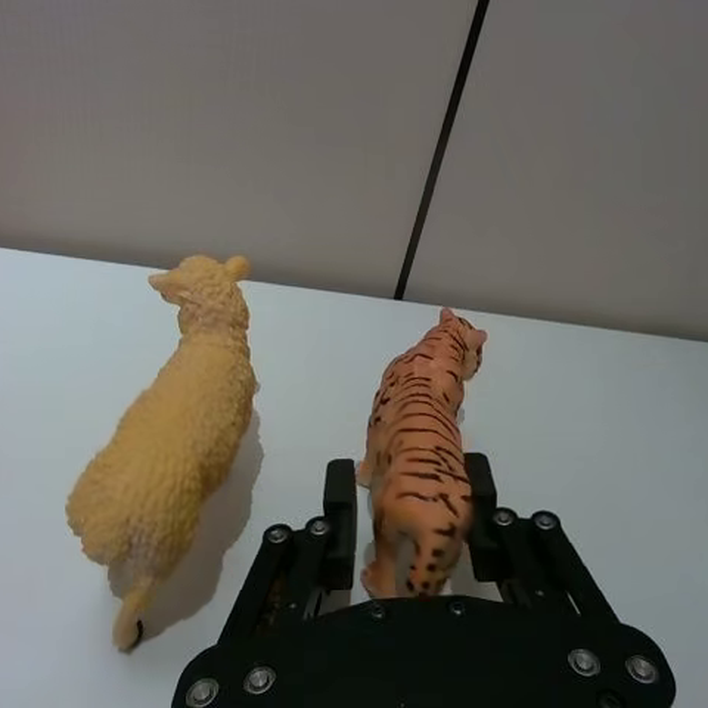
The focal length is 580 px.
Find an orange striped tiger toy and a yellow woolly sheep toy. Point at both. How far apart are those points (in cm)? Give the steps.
Orange striped tiger toy: pixel (418, 465), depth ≈ 15.3 cm
Yellow woolly sheep toy: pixel (182, 421), depth ≈ 13.2 cm
Gap across the image ≈ 5.6 cm
Depth gap = 15.3 - 13.2 = 2.1 cm
Total distance = √(gap across the image² + depth gap²) = √(5.6² + 2.1²) = 6.0 cm
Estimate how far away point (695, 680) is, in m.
0.164
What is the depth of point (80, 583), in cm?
14.8
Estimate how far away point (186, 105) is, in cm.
21.5
